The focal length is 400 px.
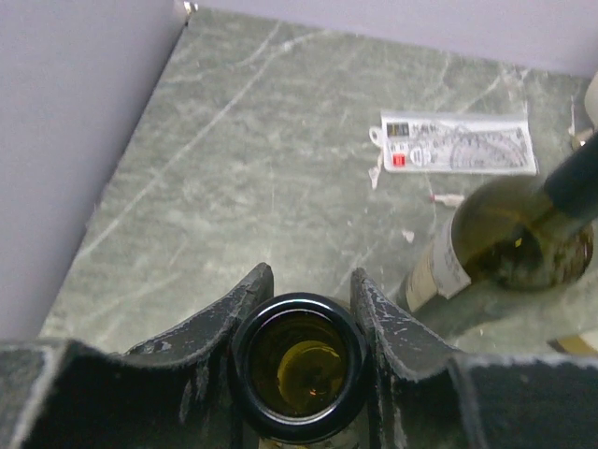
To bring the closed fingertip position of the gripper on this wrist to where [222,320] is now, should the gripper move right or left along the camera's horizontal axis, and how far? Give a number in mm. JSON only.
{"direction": "left", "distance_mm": 24}

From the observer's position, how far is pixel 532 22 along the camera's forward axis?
45.6cm

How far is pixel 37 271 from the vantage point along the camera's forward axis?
1.310 feet

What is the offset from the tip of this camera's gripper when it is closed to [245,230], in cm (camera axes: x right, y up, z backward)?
(-6.1, 1.2, -27.4)

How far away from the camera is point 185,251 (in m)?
0.416

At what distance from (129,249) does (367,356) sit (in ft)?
1.238

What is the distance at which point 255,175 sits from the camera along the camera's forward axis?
0.448m

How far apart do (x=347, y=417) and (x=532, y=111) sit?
51.1 centimetres

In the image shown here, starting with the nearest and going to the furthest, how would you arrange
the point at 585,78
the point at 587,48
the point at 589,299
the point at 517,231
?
the point at 517,231, the point at 589,299, the point at 587,48, the point at 585,78

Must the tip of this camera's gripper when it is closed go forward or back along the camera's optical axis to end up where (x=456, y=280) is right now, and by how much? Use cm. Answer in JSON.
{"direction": "forward", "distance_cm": 8.1}

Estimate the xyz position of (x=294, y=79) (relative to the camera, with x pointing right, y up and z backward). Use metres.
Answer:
(-0.004, 0.180, -0.502)

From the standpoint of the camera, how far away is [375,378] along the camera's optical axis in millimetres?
92

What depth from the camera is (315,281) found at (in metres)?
0.399

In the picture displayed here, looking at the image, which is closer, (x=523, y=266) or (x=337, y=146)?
(x=523, y=266)

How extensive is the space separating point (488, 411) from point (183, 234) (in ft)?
1.349

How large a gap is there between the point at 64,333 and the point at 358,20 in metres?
0.486

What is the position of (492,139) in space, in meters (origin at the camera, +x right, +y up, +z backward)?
(0.227, 0.099, -0.453)

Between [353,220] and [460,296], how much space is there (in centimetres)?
19.4

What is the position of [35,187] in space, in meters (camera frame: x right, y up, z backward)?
(-0.238, 0.034, -0.384)

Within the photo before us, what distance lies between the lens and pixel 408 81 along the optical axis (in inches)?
19.50

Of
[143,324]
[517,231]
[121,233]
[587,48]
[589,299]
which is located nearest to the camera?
[517,231]

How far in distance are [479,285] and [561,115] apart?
37.6cm

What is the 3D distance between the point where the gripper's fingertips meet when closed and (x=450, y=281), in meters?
0.124

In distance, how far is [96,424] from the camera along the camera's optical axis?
0.151 ft

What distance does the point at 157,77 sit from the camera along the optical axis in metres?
0.545

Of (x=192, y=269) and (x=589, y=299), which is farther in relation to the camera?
(x=192, y=269)

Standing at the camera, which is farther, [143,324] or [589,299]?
[143,324]
